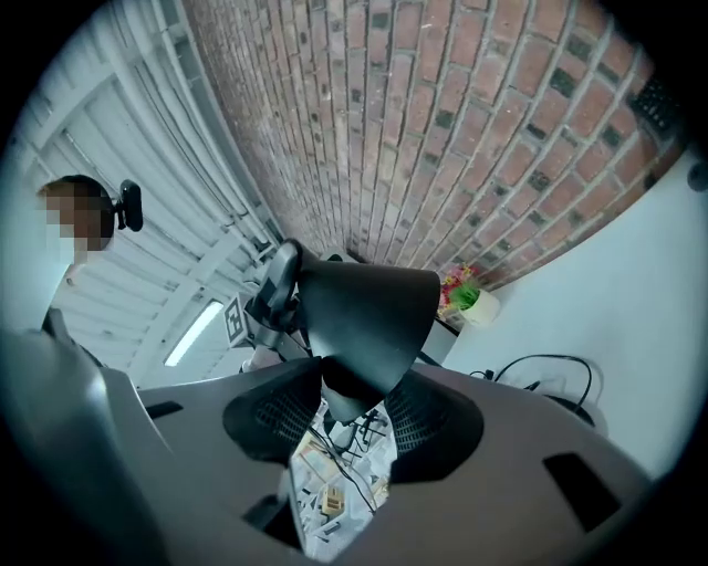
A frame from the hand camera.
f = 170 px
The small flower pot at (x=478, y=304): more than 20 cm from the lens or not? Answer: Yep.
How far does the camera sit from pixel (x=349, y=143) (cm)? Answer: 42.9
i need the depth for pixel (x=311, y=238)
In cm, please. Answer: 133.7
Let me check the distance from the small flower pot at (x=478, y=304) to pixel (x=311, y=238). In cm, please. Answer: 124.3
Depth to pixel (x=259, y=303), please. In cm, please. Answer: 18.7
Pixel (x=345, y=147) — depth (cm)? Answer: 45.0
